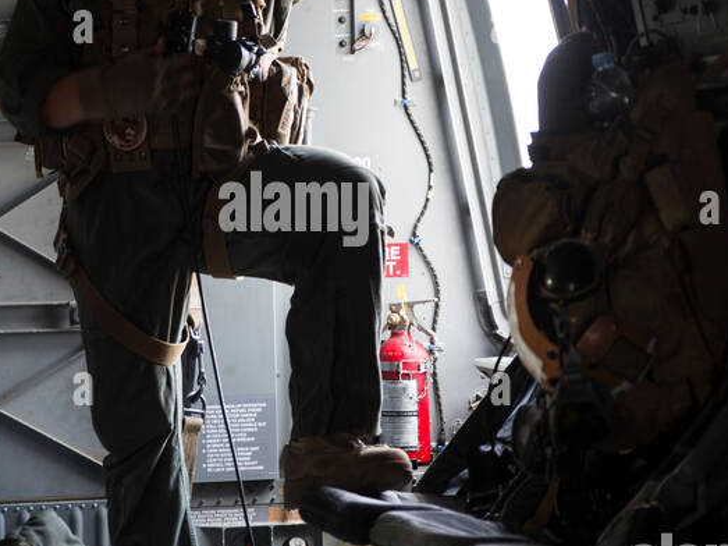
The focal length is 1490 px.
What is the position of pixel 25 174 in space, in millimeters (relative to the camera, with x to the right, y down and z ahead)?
(-1414, -410, 6175)

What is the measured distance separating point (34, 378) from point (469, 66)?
2.29 metres

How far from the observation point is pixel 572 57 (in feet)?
14.5

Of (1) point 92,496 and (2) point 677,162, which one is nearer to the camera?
(2) point 677,162

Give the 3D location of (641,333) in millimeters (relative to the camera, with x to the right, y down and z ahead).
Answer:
(668, 146, 3639)

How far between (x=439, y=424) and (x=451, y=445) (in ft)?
4.91

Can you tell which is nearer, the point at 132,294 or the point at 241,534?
the point at 132,294

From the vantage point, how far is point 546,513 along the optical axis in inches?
153

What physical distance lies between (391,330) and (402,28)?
131 centimetres

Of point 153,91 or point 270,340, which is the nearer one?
point 153,91

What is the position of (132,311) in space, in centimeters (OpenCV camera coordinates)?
(-68, 11, 439)

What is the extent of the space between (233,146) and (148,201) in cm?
35

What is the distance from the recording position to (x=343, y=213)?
4.18m

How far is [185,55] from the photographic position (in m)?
4.19

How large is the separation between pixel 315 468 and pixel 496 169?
2685mm

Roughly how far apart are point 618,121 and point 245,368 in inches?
107

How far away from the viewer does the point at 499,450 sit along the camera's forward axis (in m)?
4.81

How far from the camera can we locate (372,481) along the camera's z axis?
4185 millimetres

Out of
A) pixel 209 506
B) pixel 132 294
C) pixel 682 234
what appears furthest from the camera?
pixel 209 506

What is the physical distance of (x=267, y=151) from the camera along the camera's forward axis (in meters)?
4.28

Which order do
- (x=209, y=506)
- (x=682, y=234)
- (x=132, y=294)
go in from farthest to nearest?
1. (x=209, y=506)
2. (x=132, y=294)
3. (x=682, y=234)

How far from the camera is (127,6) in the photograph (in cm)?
437

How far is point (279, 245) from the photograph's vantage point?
4.24 meters
